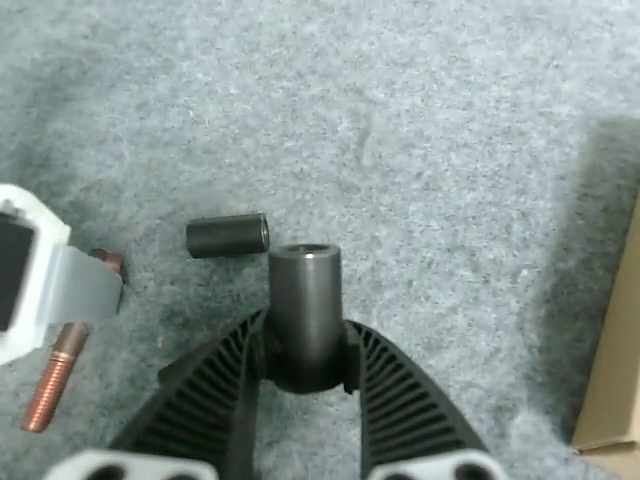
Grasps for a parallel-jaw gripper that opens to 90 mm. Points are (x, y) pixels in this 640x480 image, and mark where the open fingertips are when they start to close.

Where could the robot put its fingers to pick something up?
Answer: [[228, 280], [232, 206]]

